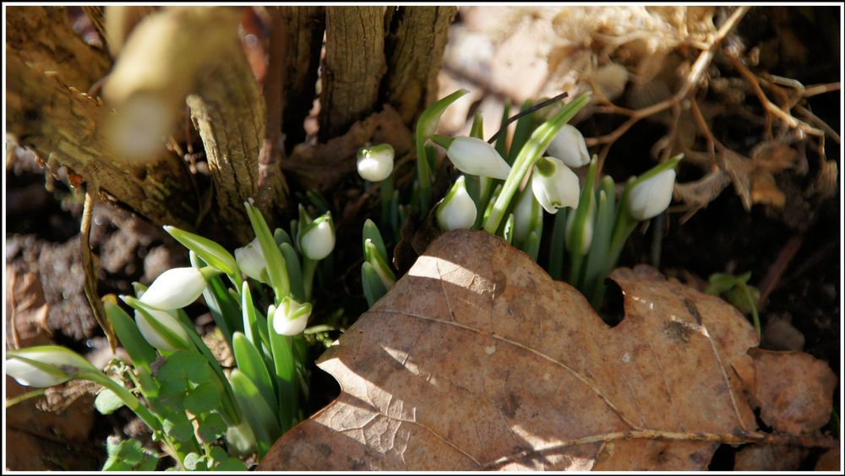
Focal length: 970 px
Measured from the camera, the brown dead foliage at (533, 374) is 19.2 cm away.
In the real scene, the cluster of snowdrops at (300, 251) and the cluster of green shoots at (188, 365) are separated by 3.9 cm, point to point.
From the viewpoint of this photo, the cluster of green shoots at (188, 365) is 18.2 cm away.
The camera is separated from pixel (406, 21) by 20.8 cm.
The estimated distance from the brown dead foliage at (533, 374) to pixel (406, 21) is 7.9 cm.
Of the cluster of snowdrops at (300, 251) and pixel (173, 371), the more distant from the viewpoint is the cluster of snowdrops at (300, 251).
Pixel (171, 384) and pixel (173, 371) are 0.2 cm apart.
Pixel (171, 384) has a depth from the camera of 18.1 cm.
